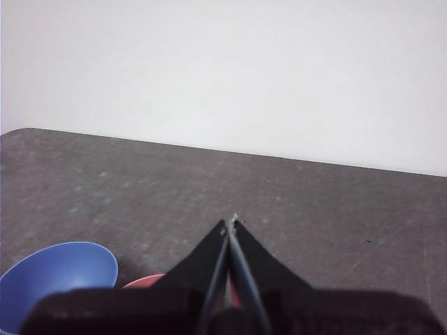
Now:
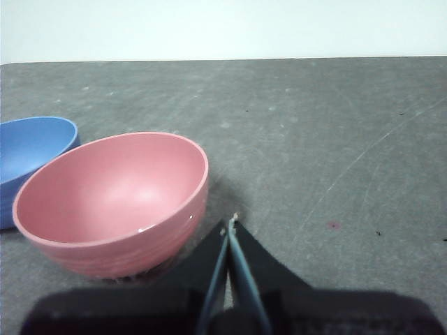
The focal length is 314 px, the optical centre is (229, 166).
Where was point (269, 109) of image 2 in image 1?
[263, 221]
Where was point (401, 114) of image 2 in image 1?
[368, 242]
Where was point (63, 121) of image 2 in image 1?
[101, 249]
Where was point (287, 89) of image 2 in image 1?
[278, 198]
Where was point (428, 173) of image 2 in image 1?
hidden
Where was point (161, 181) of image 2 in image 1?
hidden
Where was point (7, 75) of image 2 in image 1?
[25, 145]
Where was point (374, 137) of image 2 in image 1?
[345, 266]
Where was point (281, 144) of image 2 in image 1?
hidden
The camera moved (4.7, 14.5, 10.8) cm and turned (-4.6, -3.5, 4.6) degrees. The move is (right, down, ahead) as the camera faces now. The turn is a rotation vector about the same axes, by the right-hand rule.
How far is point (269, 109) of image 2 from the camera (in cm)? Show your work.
Match in image 1: (263, 221)
Lens distortion: small
Corrected for the turn = (263, 221) rotated by (4.6, 3.5, -4.6) degrees = (285, 192)
Parallax in y = 192 - 109 = 83 px
Pixels from centre = 192 - 166 = 26 px
Depth = (focal length * move down - pixels from centre * move ahead) / parallax = (314 * 14.5 - 26 * 10.8) / 83 = (4553 - 280.8) / 83 = 4272.2 / 83 = 51.5 cm
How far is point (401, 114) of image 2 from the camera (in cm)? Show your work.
Match in image 1: (368, 242)
Lens distortion: small
Corrected for the turn = (368, 242) rotated by (4.6, 3.5, -4.6) degrees = (394, 205)
Parallax in y = 205 - 114 = 91 px
Pixels from centre = 205 - 166 = 39 px
Depth = (focal length * move down - pixels from centre * move ahead) / parallax = (314 * 14.5 - 39 * 10.8) / 91 = (4553 - 421.2) / 91 = 4131.8 / 91 = 45.4 cm
